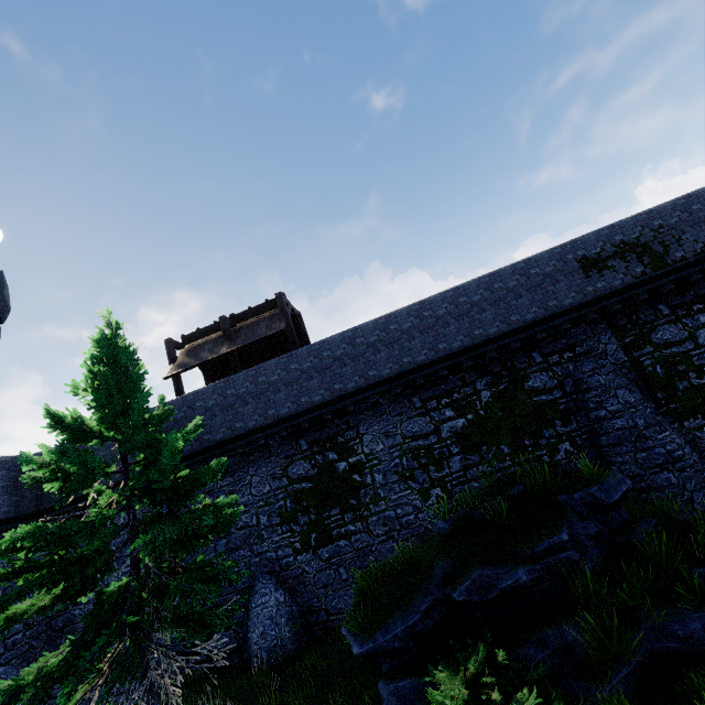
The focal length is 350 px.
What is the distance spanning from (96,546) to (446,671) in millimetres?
6983

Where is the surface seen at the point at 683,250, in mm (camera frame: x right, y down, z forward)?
(12509, -3850, 13320)

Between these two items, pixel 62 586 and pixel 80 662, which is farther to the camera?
pixel 62 586

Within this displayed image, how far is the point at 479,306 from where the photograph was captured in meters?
14.2

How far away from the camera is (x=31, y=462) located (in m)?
6.54

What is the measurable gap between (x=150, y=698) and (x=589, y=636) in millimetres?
7965

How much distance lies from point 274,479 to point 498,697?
10733 mm

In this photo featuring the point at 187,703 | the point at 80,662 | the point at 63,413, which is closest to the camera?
the point at 80,662

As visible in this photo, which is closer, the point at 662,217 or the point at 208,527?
the point at 208,527

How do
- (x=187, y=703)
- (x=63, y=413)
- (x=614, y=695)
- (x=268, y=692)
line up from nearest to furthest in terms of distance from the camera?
(x=614, y=695)
(x=63, y=413)
(x=268, y=692)
(x=187, y=703)

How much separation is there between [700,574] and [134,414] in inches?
482

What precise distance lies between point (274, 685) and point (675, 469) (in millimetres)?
13722

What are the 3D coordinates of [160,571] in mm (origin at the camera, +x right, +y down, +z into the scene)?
(-3988, 4536, 7312)

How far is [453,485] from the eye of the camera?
13.4m

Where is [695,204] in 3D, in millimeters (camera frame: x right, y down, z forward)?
(13255, -5723, 13617)

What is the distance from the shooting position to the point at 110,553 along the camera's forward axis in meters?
7.17

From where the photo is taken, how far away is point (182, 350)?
18.1 metres

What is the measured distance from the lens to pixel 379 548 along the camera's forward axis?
13312 millimetres

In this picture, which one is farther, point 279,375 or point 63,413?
point 279,375

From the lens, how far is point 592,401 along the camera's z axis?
12.7 m

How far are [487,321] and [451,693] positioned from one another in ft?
37.4

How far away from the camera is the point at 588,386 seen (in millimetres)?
12898

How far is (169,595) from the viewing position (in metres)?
6.64
